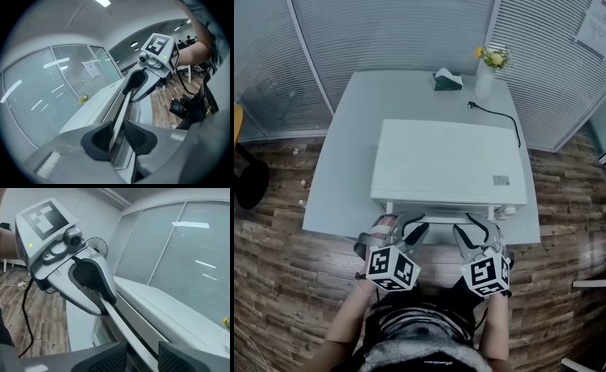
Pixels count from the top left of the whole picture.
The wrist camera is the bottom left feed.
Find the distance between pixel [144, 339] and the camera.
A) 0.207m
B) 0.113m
B)
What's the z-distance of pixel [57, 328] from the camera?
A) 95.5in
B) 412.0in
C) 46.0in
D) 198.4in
C)
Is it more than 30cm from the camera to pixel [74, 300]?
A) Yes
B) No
B)
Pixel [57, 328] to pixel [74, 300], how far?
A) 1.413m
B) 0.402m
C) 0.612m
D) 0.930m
A)
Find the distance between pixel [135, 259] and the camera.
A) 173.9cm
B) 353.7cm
A)
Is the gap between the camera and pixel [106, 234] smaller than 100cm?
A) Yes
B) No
B)
